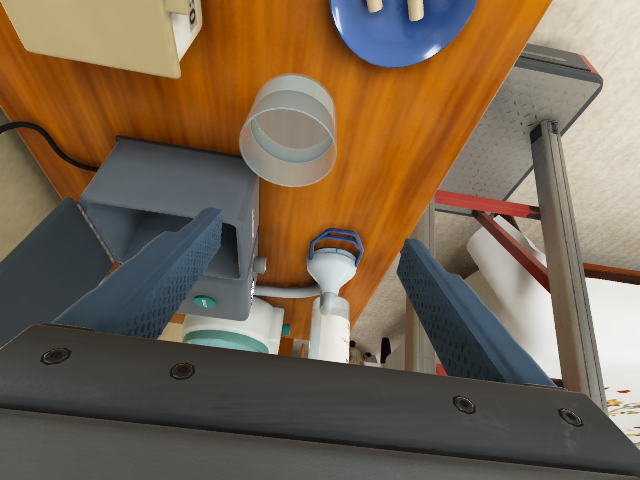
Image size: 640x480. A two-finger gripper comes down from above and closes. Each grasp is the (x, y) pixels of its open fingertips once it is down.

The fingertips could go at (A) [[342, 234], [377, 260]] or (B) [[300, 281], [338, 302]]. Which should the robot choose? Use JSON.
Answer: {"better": "B", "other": "slips"}

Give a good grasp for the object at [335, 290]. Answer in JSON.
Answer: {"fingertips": [[313, 293], [344, 288]]}

